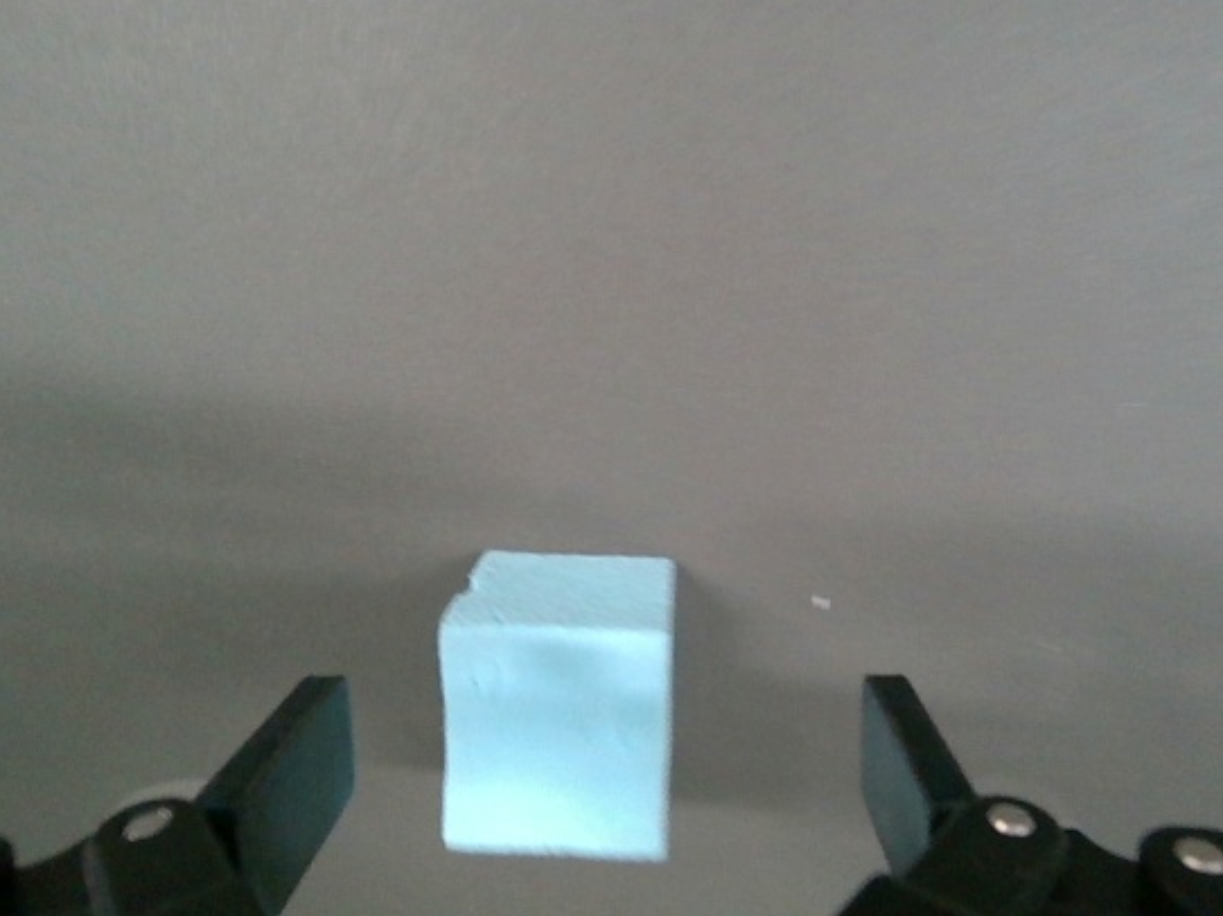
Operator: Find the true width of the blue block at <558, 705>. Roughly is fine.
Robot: 6 centimeters.
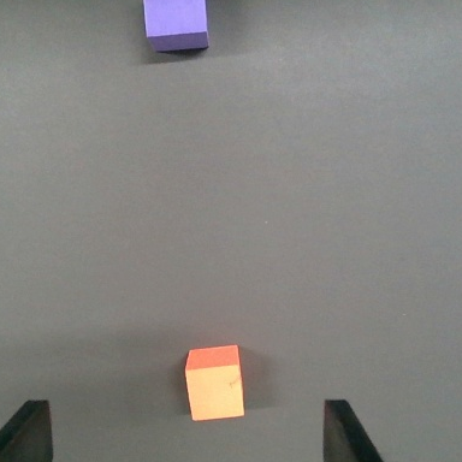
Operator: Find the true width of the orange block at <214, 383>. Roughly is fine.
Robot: 6 centimeters.
